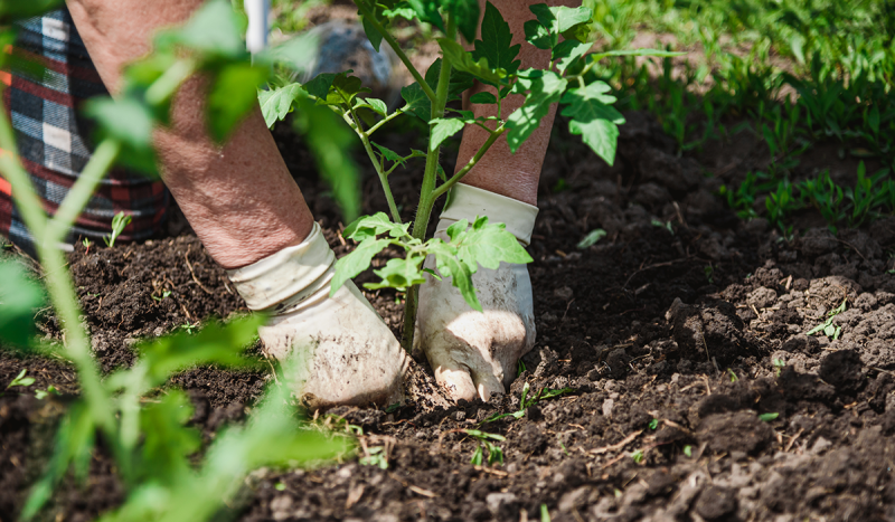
From the viewpoint of this photo, the glove cuff at <286, 274> is 722 mm away.
From the viewpoint of this photo, the plant stem at <429, 190> is 743 mm away.
Measured in 3D, the distance from the white gardening glove at <501, 300> to the plant stem at <429, 190> is 137 mm.
